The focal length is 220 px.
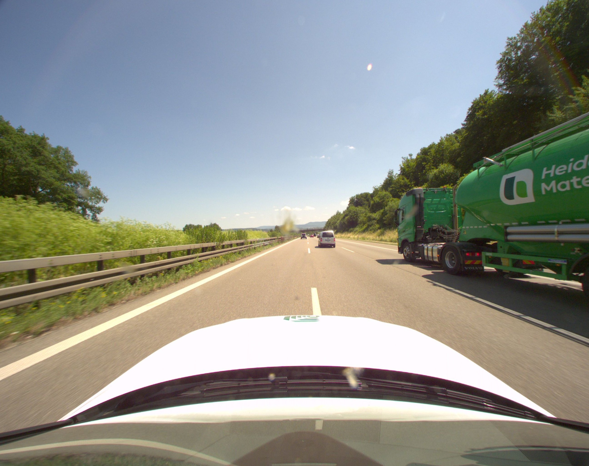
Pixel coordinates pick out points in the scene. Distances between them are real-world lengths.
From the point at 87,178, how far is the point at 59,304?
237ft

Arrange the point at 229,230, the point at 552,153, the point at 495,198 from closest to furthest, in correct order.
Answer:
the point at 552,153, the point at 495,198, the point at 229,230

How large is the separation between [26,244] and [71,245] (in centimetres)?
136

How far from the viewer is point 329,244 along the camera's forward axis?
22690 millimetres

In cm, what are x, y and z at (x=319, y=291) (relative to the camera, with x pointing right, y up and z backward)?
(55, -156, -579)

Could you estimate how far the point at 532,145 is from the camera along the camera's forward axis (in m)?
5.62

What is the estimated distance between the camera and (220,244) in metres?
12.1

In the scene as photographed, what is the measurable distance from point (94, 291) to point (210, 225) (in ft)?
22.5

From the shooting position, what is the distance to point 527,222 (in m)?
5.54

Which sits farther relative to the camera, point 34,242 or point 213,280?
point 213,280

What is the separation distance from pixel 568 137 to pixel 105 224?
12.5 metres

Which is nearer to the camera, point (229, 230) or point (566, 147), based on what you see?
point (566, 147)

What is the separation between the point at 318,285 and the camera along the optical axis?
21.2 feet

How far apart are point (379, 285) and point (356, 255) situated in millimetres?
8875

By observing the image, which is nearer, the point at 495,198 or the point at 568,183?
the point at 568,183

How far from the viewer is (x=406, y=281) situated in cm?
692

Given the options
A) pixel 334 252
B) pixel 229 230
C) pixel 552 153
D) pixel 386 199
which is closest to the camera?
pixel 552 153

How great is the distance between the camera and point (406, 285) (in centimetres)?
628

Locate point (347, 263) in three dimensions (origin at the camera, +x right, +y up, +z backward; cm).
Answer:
(243, -158, -1097)

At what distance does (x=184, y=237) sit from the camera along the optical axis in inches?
396

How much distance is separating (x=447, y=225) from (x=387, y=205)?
4594 centimetres

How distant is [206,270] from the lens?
9222mm

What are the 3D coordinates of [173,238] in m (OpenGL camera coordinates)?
(-5.05, -0.26, -8.93)
